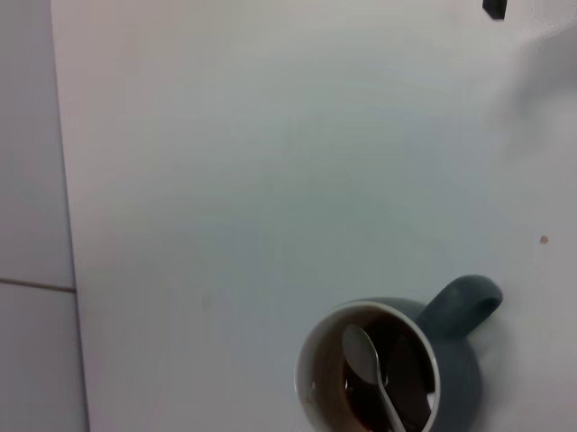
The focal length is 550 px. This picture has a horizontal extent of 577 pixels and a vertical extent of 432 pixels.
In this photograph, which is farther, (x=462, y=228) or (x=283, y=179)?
(x=283, y=179)

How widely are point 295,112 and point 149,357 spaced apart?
0.779 ft

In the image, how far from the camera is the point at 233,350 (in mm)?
425

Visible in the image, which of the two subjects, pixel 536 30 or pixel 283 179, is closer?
pixel 536 30

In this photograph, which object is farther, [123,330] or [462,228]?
[123,330]

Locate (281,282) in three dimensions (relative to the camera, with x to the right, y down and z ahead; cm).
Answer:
(-0.1, 4.9, 41.8)

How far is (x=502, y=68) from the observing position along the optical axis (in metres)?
0.375

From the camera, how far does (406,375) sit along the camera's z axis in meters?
0.351

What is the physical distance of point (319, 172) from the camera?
1.391ft

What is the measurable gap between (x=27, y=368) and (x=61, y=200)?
17.8cm

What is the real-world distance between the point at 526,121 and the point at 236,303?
9.65 inches

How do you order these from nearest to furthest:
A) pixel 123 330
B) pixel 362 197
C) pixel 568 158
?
pixel 568 158
pixel 362 197
pixel 123 330

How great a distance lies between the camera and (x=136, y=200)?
0.513 m

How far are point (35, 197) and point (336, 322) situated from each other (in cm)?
34.7

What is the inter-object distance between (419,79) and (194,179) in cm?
20.7

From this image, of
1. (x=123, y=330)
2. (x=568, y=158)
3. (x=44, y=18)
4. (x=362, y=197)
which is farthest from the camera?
(x=44, y=18)

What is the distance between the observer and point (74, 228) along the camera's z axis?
0.543 metres

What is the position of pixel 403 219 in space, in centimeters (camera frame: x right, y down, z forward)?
(8.4, 0.1, 38.3)

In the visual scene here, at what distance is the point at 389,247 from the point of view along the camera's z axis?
383 mm

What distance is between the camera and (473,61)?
38.6 centimetres

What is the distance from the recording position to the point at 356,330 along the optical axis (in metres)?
0.330

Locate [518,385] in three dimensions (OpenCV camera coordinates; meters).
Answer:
(0.138, 0.098, 0.324)

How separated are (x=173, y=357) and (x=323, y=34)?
0.960 ft
